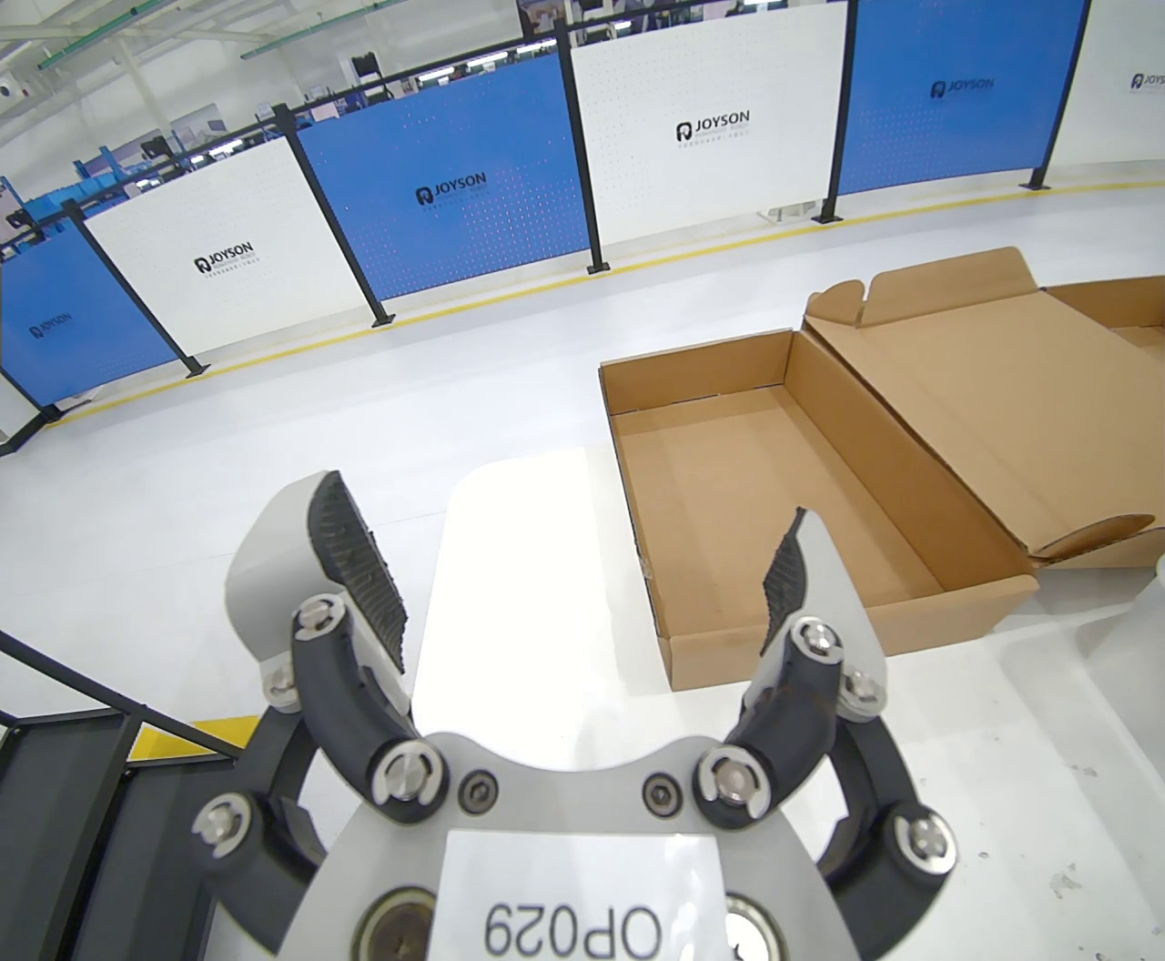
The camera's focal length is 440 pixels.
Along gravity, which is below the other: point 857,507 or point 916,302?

point 857,507

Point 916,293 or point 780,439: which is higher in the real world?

point 916,293

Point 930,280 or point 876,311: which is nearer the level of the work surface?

point 876,311

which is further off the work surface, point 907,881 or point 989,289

point 907,881

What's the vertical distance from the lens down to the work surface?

297 millimetres

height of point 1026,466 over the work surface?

55 millimetres

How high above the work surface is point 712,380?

23 millimetres

